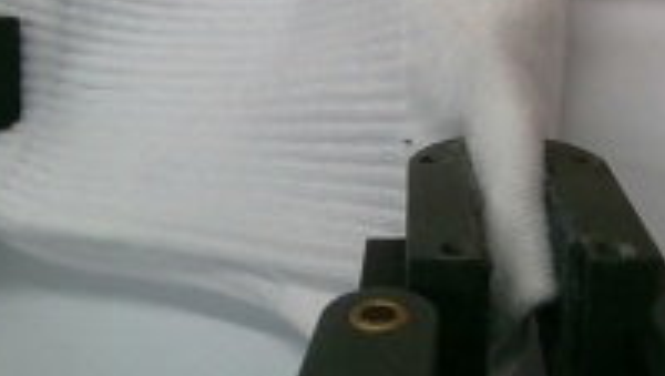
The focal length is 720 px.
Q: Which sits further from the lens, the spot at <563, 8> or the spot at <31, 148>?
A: The spot at <31, 148>.
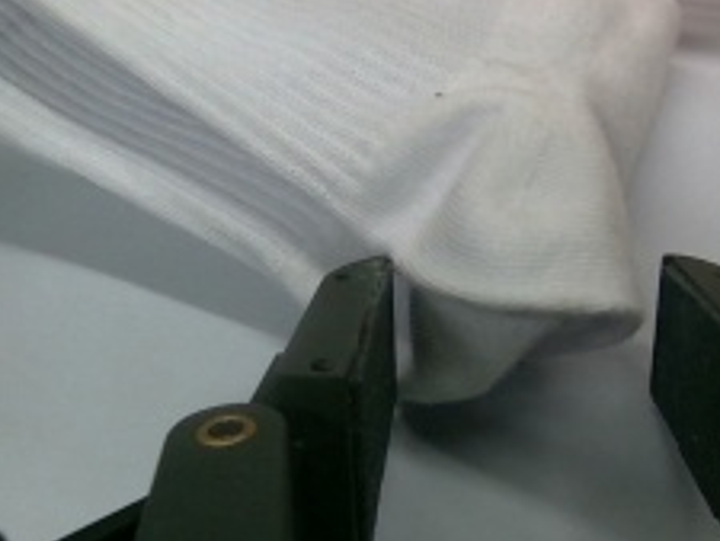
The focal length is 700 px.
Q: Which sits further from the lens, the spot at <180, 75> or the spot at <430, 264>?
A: The spot at <180, 75>.
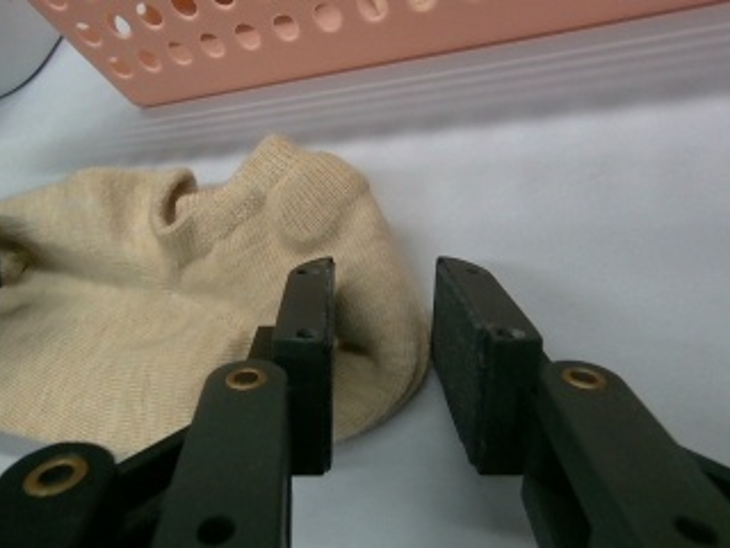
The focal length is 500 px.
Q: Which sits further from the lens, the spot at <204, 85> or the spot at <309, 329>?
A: The spot at <204, 85>.
